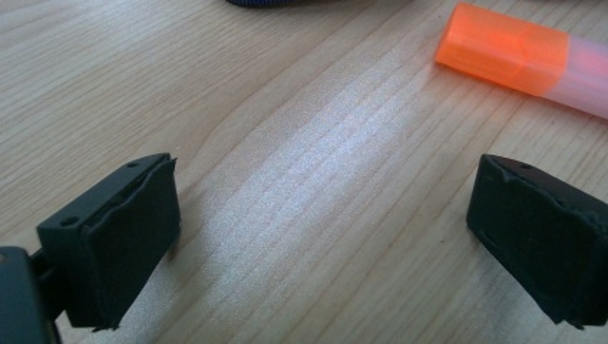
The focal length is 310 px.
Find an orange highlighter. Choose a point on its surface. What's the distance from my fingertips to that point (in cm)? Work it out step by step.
Where the fingertips would meet: pixel (331, 177), depth ≈ 11.2 cm
Orange highlighter: pixel (526, 59), depth ≈ 10.6 cm
Ahead = object depth - fingertip depth = 10.6 - 11.2 = -0.6 cm
Right of the fingertips ≈ 6.7 cm
Down from the fingertips ≈ -4.1 cm
Distance = √(ahead² + right² + down²) = √((-0.6)² + 6.7² + (-4.1)²) = 7.9 cm
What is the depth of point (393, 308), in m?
0.088
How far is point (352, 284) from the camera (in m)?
0.091
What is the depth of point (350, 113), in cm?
11.4
